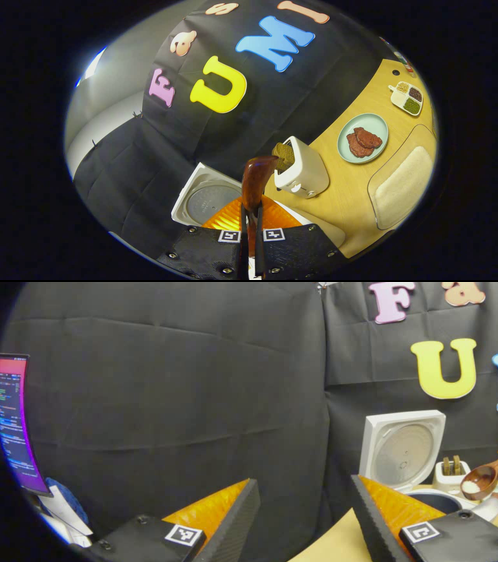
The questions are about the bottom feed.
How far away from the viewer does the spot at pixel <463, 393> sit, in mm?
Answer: 531
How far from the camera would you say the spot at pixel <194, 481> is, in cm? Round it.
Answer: 70
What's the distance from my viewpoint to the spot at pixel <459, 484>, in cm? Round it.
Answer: 37
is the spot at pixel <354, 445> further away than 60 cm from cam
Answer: yes
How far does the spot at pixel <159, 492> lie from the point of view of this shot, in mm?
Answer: 615
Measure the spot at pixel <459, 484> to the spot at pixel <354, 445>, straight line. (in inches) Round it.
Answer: 26
